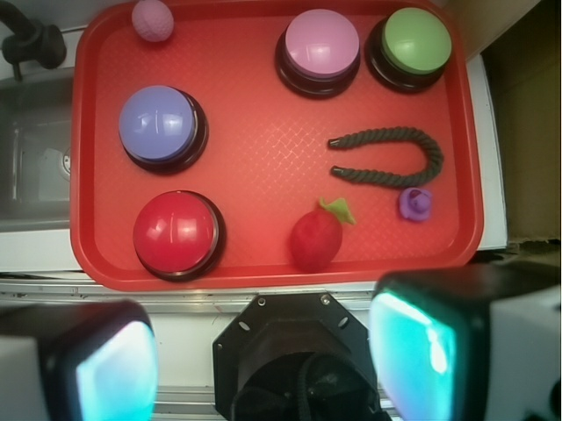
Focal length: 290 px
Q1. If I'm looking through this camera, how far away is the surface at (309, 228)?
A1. Around 25.8 cm.

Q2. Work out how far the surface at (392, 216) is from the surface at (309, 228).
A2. Somewhere around 9.5 cm.

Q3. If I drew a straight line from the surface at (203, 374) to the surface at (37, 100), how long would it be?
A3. About 34.5 cm.

